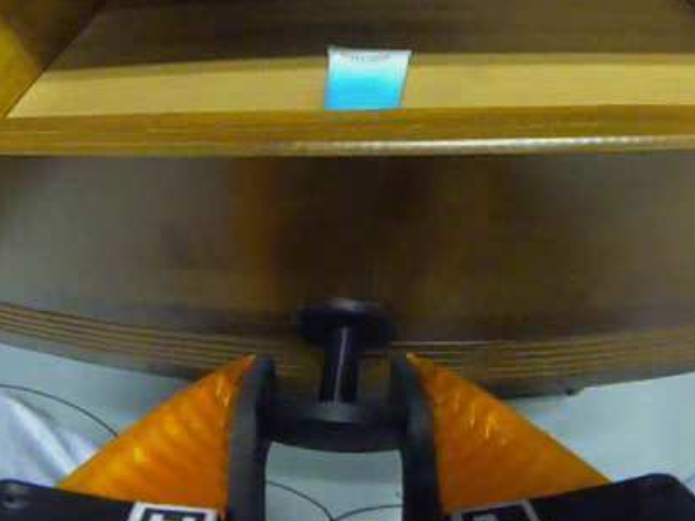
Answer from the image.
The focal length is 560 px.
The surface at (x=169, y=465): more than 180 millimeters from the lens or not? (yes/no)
no
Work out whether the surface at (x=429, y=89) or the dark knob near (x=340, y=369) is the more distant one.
The surface at (x=429, y=89) is further.
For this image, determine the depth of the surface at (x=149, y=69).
Maybe 308 millimeters.
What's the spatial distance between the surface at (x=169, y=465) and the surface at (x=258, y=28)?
It comes to 318 millimeters.
